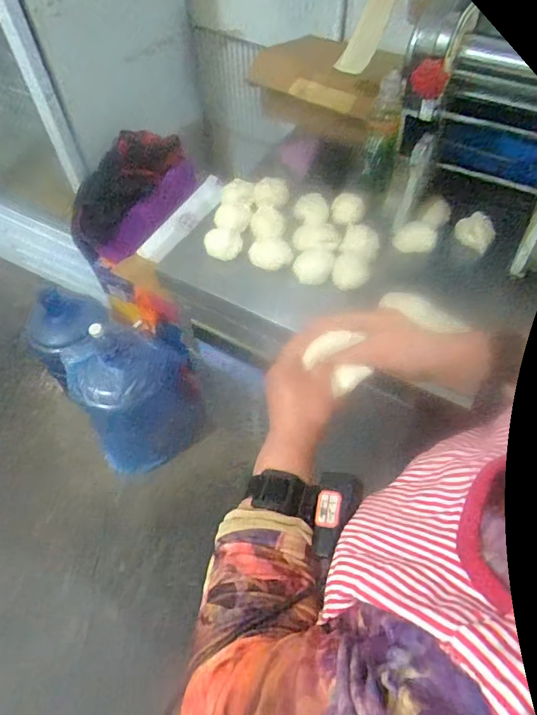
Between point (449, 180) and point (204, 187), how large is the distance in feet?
2.003

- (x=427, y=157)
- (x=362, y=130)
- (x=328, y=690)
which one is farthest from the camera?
(x=362, y=130)

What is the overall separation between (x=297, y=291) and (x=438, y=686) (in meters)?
0.699

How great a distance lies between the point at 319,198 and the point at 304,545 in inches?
28.86

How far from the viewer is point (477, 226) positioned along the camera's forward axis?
86.2 centimetres

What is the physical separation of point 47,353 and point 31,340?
0.203 ft

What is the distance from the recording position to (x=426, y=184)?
0.824 metres

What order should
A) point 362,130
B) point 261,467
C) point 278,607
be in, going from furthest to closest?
point 362,130 > point 261,467 > point 278,607

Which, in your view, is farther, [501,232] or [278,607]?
[501,232]

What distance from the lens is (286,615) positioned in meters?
0.342

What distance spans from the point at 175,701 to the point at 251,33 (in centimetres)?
182.6

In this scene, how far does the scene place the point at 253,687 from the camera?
0.264m

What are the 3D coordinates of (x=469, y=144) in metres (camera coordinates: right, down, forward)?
(0.335, -0.355, 0.785)

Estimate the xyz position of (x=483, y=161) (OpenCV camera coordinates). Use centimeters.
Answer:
(36.9, -33.8, 80.9)

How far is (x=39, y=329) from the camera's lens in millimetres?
1362

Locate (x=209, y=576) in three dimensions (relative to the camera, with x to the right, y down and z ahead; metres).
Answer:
(-0.046, 0.172, 0.370)

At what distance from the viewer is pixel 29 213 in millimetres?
1605

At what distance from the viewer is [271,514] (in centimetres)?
38.0

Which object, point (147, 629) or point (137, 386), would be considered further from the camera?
point (147, 629)

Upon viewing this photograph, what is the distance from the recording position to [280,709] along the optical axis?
9.32 inches

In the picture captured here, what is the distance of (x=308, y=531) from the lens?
0.378m

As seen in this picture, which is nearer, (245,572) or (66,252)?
(245,572)

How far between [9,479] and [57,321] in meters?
0.558
